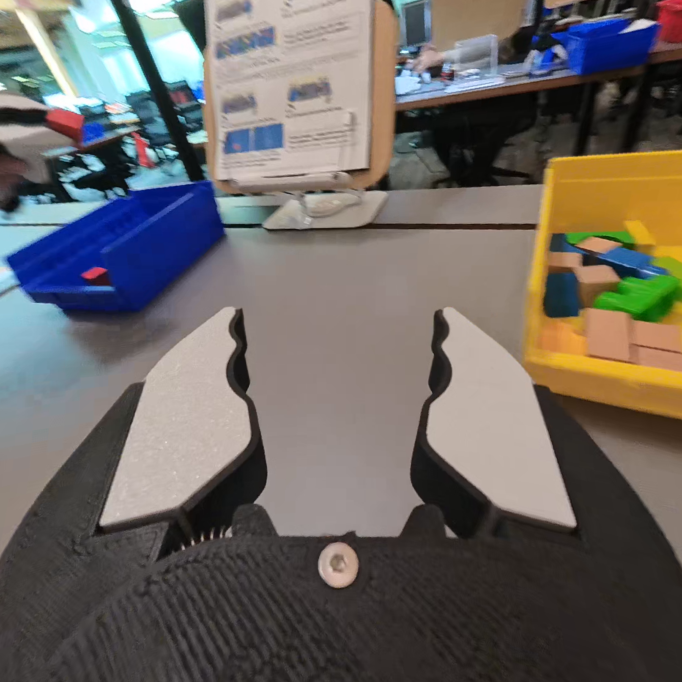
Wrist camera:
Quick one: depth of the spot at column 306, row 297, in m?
Around 0.46 metres.

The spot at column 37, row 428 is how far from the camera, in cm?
It's about 37 centimetres away.

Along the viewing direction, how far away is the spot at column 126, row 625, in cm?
That's 5 centimetres.

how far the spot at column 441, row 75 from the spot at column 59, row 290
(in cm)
I'd say 192 centimetres.

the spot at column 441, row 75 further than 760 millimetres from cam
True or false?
true

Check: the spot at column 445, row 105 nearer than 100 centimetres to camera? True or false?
false

